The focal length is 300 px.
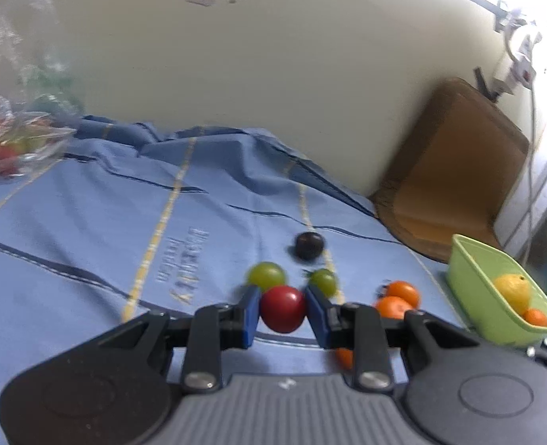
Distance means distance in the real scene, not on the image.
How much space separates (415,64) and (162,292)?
1.454ft

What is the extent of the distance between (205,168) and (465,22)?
1.558 feet

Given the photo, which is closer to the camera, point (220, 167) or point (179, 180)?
point (179, 180)

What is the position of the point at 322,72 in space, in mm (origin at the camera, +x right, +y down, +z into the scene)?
(65, -203, 360)

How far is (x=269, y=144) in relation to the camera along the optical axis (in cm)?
39.0

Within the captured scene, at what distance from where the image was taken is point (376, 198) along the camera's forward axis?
18.64 inches

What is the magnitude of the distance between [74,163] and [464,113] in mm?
561

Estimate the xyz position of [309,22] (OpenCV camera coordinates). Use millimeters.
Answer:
(43, -258, 316)

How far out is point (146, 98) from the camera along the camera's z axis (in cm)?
33.8

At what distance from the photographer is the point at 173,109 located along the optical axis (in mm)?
356

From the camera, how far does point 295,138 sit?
0.41 m

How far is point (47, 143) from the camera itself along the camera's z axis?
24.4 cm

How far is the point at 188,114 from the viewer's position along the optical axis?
363 millimetres

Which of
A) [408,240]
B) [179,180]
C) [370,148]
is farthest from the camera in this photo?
[370,148]

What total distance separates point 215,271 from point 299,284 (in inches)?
2.77

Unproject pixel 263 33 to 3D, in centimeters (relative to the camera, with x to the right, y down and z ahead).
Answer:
(-1.5, -23.8, 31.7)

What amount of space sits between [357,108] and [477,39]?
10.70 inches

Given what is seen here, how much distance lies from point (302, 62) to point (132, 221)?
28.6cm

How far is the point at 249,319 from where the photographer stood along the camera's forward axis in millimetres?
112

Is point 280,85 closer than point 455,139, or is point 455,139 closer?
point 280,85

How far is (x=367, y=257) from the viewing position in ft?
1.06

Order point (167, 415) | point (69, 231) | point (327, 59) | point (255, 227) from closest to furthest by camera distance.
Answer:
point (167, 415) < point (69, 231) < point (255, 227) < point (327, 59)

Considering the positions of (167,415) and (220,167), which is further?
(220,167)
